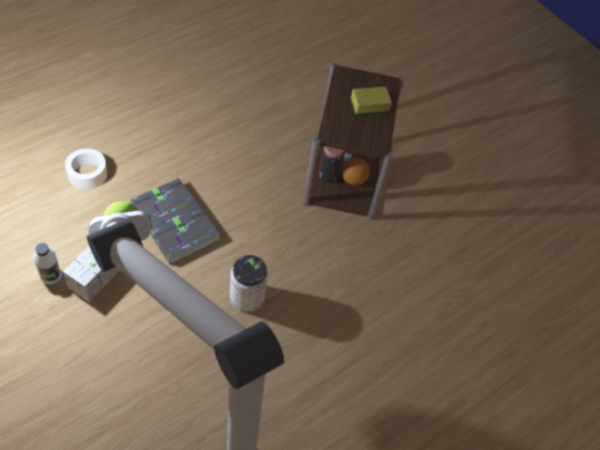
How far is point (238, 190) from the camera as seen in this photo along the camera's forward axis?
2.084 m

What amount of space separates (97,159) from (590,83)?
1597mm

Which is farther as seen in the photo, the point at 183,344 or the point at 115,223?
the point at 183,344

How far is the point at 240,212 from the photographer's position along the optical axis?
2.043 m

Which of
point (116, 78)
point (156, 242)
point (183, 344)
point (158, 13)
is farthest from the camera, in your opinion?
point (158, 13)

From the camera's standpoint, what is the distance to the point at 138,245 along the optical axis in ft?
4.374

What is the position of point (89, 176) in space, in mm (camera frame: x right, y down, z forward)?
(-560, -128, 2001)

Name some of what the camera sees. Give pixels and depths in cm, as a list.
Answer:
- jar (331,164): 203.7 cm
- book (176,220): 196.9 cm

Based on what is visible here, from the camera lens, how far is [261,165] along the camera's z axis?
7.033ft

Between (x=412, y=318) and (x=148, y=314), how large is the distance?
659 millimetres

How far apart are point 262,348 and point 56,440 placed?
0.781 metres

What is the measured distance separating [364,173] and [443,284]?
14.58 inches

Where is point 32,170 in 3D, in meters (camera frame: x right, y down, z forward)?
(-0.731, -0.150, 2.054)

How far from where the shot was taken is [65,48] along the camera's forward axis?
233.1 cm

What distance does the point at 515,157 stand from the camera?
225.9cm

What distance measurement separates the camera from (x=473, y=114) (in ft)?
7.693

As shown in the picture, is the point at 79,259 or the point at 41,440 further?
the point at 79,259

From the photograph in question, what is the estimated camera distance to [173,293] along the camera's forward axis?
3.993 feet
